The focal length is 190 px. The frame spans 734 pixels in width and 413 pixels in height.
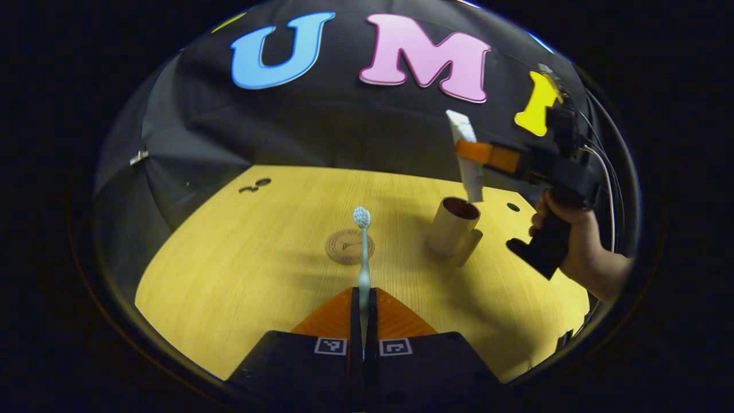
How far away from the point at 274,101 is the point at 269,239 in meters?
0.443

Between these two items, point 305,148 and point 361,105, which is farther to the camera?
point 305,148

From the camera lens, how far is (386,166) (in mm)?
586

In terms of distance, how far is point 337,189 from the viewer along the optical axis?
1.627ft

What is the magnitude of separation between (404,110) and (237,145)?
574 millimetres

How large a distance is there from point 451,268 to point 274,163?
645mm

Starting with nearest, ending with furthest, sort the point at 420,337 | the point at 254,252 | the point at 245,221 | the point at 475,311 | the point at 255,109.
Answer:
the point at 420,337, the point at 475,311, the point at 254,252, the point at 245,221, the point at 255,109

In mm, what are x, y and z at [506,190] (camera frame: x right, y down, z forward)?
(580, -97, 596)

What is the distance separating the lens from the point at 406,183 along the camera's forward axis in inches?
21.85

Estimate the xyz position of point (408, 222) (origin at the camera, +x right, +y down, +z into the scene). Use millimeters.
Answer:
(92, 29, 394)

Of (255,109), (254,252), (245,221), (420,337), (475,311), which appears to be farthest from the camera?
(255,109)

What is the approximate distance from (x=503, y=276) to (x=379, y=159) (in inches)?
19.92

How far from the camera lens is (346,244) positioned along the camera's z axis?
1.075 feet

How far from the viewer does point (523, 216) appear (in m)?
0.430

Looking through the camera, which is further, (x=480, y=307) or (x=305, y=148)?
(x=305, y=148)

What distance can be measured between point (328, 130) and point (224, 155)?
1.368 ft

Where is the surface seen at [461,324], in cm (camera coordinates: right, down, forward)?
(14.0, 18.9, 19.3)

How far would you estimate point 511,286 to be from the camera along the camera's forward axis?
0.238 meters

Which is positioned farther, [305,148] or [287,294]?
[305,148]

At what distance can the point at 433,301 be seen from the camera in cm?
23.3

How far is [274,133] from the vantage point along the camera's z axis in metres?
0.492

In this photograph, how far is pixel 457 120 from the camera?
0.217 meters

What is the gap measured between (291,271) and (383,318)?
224 millimetres
